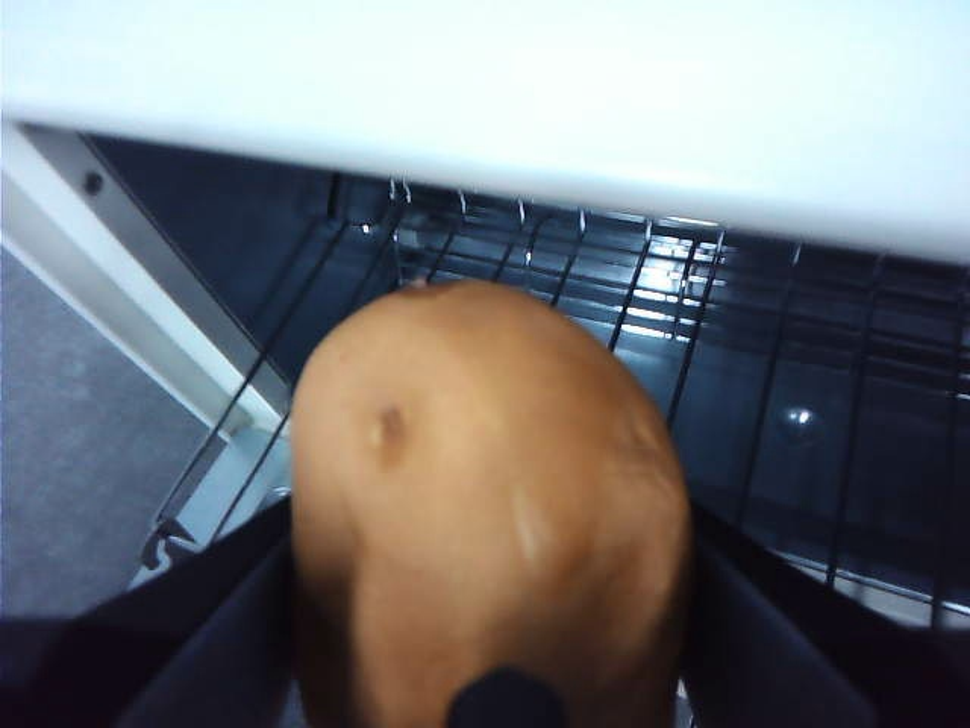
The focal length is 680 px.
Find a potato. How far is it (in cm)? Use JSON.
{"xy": [485, 514], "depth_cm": 7.5}
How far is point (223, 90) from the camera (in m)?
0.105
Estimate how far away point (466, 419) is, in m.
0.079
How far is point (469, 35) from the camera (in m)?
0.098
